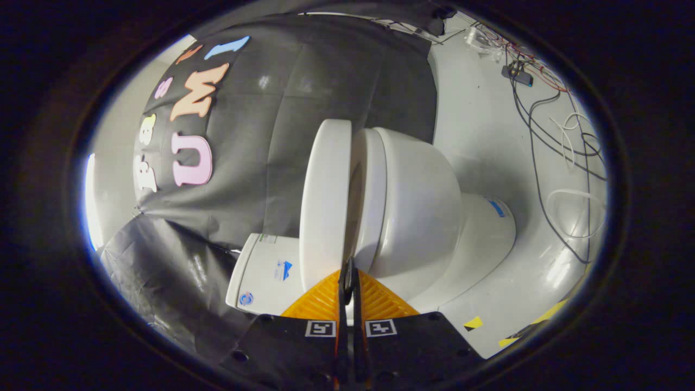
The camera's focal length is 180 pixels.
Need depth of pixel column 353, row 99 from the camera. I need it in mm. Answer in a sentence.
The estimated depth of pixel column 353, row 99 from the camera is 605 millimetres.
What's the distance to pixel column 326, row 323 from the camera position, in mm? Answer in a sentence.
From the viewpoint of this photo, pixel column 326, row 323 is 64 millimetres away.
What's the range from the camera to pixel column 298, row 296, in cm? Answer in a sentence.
In camera coordinates, pixel column 298, row 296 has a depth of 40 centimetres.
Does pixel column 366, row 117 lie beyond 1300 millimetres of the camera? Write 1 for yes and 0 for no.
0
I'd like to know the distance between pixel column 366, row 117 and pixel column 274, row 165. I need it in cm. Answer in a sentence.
The vector from pixel column 366, row 117 to pixel column 274, row 165 has a length of 44 centimetres.
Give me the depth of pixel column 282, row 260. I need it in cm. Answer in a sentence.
Seen from the camera, pixel column 282, row 260 lies at a depth of 50 centimetres.
